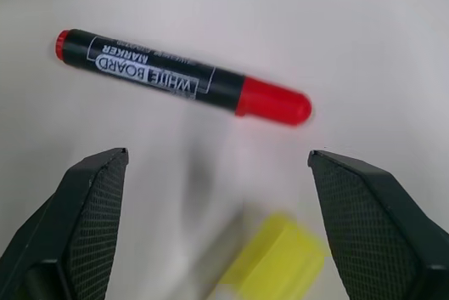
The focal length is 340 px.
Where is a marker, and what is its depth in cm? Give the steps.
Location: (244, 95)
Edges: (56, 40), (309, 115)
Span in pixels = sqrt((309 - 56)**2 + (115 - 40)**2) = 264 px
Physical span ~ 13.2 cm
Distance from the camera = focal length * physical span / span in pixels = 340 * 13.2 / 264 = 17.0 cm
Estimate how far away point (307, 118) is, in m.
0.163
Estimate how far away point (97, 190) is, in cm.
7.3
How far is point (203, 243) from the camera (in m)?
0.142
